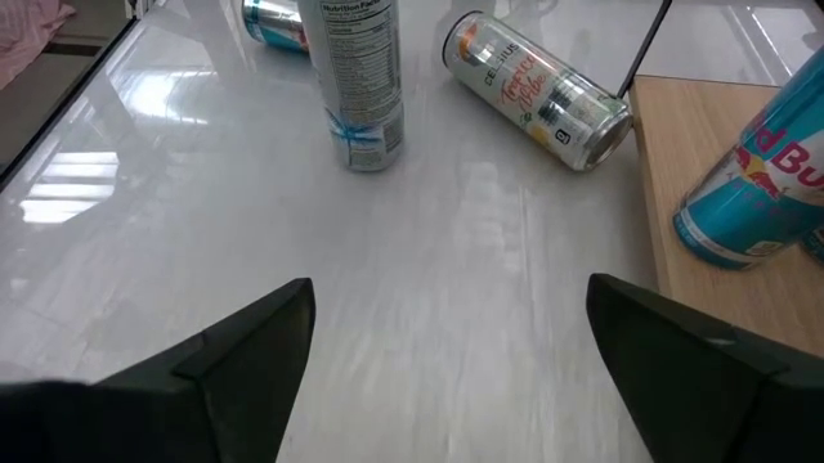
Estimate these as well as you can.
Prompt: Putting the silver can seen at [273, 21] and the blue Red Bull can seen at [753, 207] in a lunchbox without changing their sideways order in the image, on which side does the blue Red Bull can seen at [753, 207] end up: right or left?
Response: Right.

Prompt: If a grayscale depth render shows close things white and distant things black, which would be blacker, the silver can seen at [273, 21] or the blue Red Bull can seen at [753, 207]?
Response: The silver can.

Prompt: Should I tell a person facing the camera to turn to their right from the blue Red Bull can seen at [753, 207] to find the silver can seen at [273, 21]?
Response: Yes.

